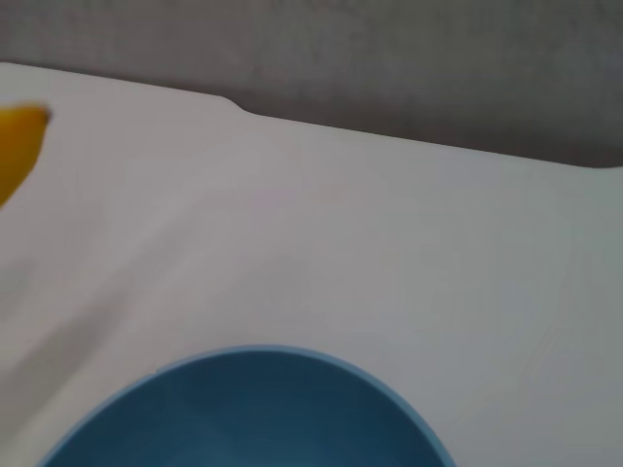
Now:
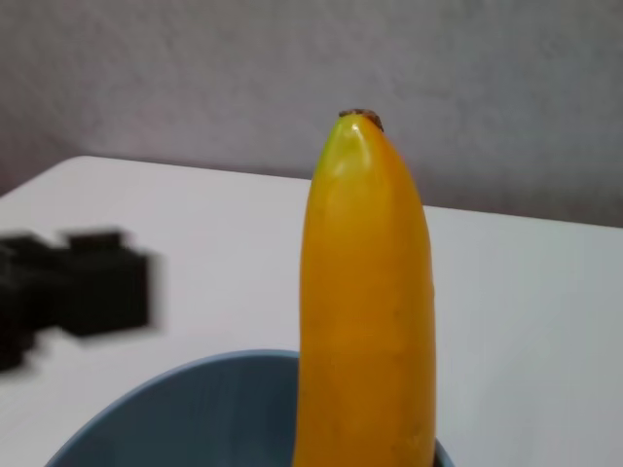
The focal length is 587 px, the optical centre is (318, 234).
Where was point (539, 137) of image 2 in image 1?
[445, 63]
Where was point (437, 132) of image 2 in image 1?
[349, 52]
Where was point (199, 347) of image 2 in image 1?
[83, 250]
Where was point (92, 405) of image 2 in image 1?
out of view
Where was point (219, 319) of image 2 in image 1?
[109, 224]
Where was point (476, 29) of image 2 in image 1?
out of view
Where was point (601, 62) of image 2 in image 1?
out of view
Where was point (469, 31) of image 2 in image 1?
out of view
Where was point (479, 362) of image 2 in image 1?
[362, 270]
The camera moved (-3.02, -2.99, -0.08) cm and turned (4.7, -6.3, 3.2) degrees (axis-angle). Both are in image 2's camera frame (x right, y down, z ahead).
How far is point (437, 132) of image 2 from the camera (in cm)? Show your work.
In image 1: (349, 52)
Lens distortion: small
Without the rotation = (349, 52) rotated by (-4.7, 6.3, -3.2) degrees = (404, 99)
Parallax in x = 404 - 437 = -33 px
Pixels from centre = 404 - 318 = 86 px
Depth = (focal length * move right - pixels from centre * move ahead) / parallax = (587 * (-3.02) - 86 * (-0.08)) / (-33) = (-1772.74 - (-6.88)) / (-33) = -1765.86 / (-33) = 53.5 cm
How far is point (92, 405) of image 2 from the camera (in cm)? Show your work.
In image 1: out of view, so can't triangulate
Estimated depth ~ 40.8 cm
